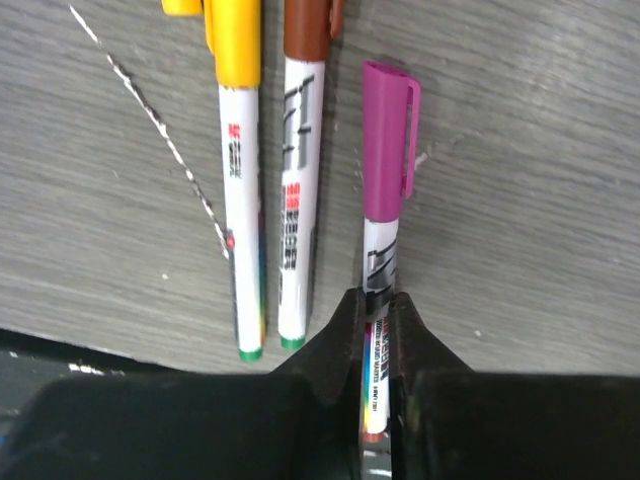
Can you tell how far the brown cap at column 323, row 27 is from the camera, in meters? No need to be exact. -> The depth is 0.11 meters.
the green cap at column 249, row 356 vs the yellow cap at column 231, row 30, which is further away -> My answer is the green cap.
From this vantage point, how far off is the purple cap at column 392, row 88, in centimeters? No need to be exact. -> Its depth is about 11 centimeters.
